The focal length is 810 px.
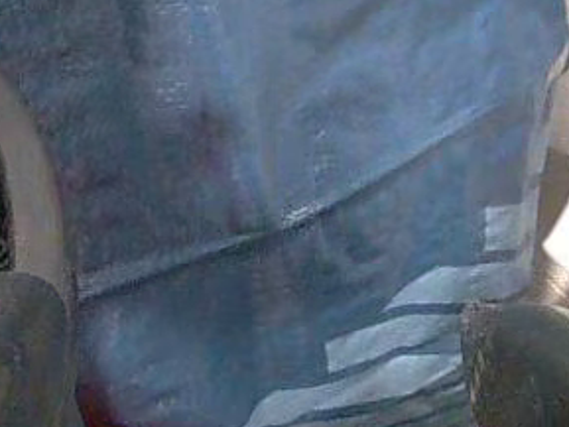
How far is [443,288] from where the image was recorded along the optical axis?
20.25 inches

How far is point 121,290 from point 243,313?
0.253 feet

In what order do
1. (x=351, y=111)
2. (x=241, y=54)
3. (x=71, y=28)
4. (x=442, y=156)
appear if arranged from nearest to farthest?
(x=71, y=28), (x=241, y=54), (x=351, y=111), (x=442, y=156)

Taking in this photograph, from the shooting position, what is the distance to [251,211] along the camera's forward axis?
36.9cm

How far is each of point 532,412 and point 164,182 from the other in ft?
0.867

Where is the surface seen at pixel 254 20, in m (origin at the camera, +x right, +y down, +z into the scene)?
(-0.012, -0.075, 0.316)

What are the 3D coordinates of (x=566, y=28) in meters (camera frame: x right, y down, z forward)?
(0.156, -0.103, 0.470)

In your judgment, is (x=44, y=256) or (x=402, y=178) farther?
(x=402, y=178)

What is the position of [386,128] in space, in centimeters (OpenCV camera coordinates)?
(4.9, -4.1, 40.0)

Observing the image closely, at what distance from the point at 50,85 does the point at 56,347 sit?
213 millimetres

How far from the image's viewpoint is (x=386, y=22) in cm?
37.0

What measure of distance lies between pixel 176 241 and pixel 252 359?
11.4 cm

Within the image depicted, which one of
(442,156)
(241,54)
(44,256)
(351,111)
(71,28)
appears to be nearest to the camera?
(44,256)

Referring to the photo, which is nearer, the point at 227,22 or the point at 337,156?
the point at 227,22

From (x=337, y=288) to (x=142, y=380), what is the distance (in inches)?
4.65

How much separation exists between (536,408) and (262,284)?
0.327 m

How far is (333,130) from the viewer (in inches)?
14.80

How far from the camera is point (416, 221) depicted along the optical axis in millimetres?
456

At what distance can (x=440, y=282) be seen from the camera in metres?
0.508

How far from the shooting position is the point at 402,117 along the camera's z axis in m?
0.404

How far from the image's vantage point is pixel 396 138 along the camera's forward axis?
409mm

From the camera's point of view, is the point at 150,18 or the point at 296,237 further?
the point at 296,237

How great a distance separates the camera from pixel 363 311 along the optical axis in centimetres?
47.7
